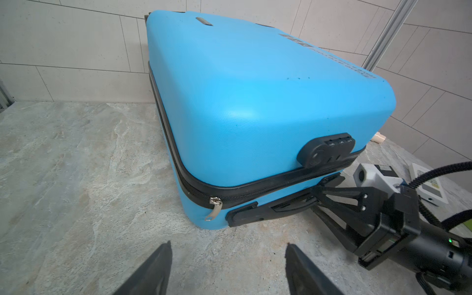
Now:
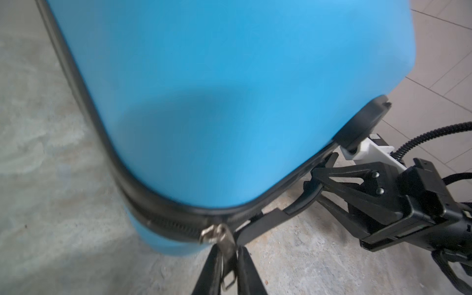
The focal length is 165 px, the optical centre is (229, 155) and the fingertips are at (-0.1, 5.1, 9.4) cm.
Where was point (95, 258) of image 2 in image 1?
[176, 235]
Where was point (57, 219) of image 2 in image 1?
[158, 211]
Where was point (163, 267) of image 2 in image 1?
[213, 248]
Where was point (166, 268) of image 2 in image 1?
[215, 249]
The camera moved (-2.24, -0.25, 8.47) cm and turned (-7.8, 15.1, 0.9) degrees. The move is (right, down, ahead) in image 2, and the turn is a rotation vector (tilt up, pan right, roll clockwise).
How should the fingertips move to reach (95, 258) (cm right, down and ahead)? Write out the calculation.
Match in image 1: (176, 235)
Lens distortion: small
Without the rotation = (176, 235) rotated by (7.8, -15.1, -0.9) degrees = (129, 218)
Parallax in y = 218 - 258 = -40 px
Pixels from centre = 218 - 155 = 63 px
Depth = (focal length * move down - pixels from centre * move ahead) / parallax = (165 * (-0.25) - 63 * 8.47) / (-40) = (-41.25 - 533.61) / (-40) = -574.86 / (-40) = 14.4 cm
Right of the camera: about -11.7 cm
Down from the camera: about 8.4 cm
From the fingertips = (right, down, depth) - fingertips = (-11.7, 8.4, 14.4) - (-0.1, 5.1, 9.4) = (-11.6, 3.3, 5.0) cm
Between the fingers? no
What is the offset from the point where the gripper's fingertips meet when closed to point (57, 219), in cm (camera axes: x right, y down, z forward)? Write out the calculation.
Match in image 1: (158, 211)
Lens distortion: small
Without the rotation = (158, 211) rotated by (7.8, -15.1, -0.9) degrees = (104, 195)
Parallax in x = 104 - 57 = 47 px
Pixels from centre = 104 - 229 = -125 px
Depth = (focal length * move right - pixels from centre * move ahead) / parallax = (165 * (-2.24) - (-125) * 8.47) / 47 = (-369.6 - (-1058.75)) / 47 = 689.15 / 47 = 14.7 cm
Right of the camera: about -15.3 cm
Down from the camera: about 5.3 cm
From the fingertips = (right, down, depth) - fingertips = (-15.3, 5.3, 14.7) - (-0.1, 5.1, 9.4) = (-15.2, 0.2, 5.3) cm
Between the fingers? no
